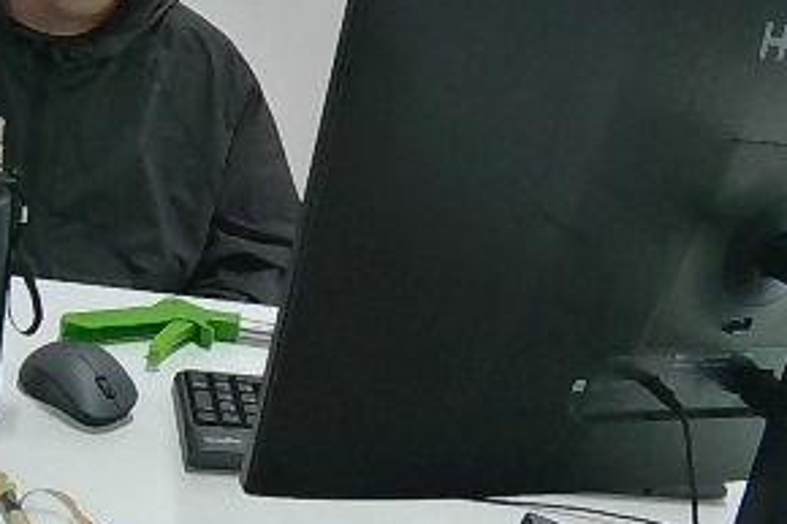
Scanning this image left to right, as in English, would you reach the mouse before or after the centre?
Before.
In which direction, right or left, would the mouse travel across the frame if it were brought toward the middle?
Right.
